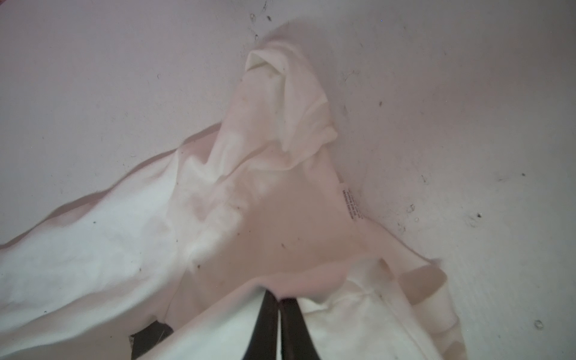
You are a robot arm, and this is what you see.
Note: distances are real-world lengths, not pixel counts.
Query: What distance is there between point <124, 311> and point <191, 97>?
Result: roughly 20.0cm
Query: Compare the depth of point <480, 54> and point <124, 311>. Which is farther?
Result: I'd go with point <124, 311>.
Query: How far does the camera sit from point <191, 97>?
Result: Maybe 18.2cm.
